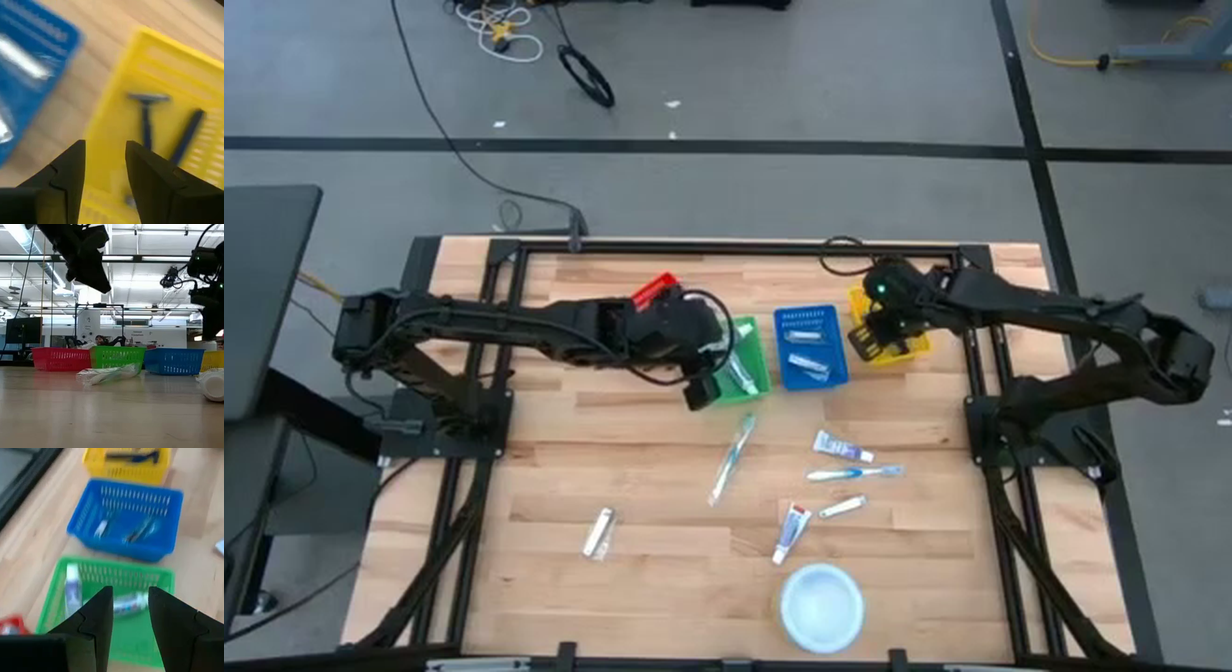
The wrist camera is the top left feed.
Alignment to the yellow basket at pixel 185,93, two components please: lateral and vertical.
Answer: Right: 8.2 cm, up: 0.4 cm
Robot, how far forward along the gripper's axis is the yellow basket at pixel 185,93 from your fingertips?
Answer: 9.5 cm
